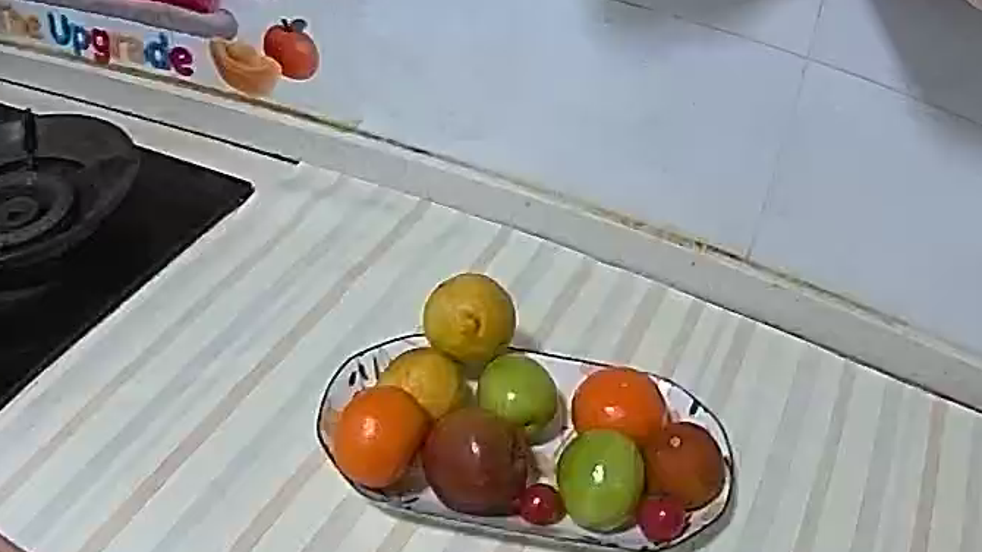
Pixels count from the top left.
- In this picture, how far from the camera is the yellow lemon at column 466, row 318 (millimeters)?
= 594
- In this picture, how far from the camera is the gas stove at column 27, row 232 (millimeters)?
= 735
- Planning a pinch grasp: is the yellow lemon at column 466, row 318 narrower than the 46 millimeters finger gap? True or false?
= False
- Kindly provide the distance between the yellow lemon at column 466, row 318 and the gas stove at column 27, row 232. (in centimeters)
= 41.3
